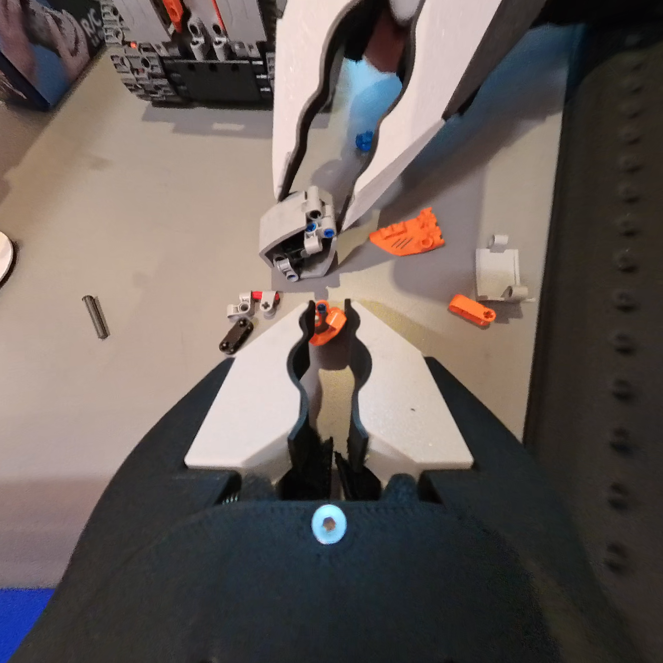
| camera-to-grey table seen at (143, 215) distance | 19.9 cm |
| the black perforated mat seen at (609, 287) depth estimate | 13.7 cm |
| depth order point (642, 567) vs the dark axle seen at (95, 315) - farther | the dark axle seen at (95, 315) |
| the orange panel seen at (407, 235) distance from viewpoint | 17.6 cm |
| depth at the tracked brick vehicle seen at (193, 43) | 18.5 cm |
| deeper of the blue pin seen at (322, 309) and point (382, 270) | point (382, 270) |
| the grey curved panel seen at (498, 269) camera range | 16.3 cm |
| viewer distance to the orange beam seen at (471, 310) | 15.2 cm |
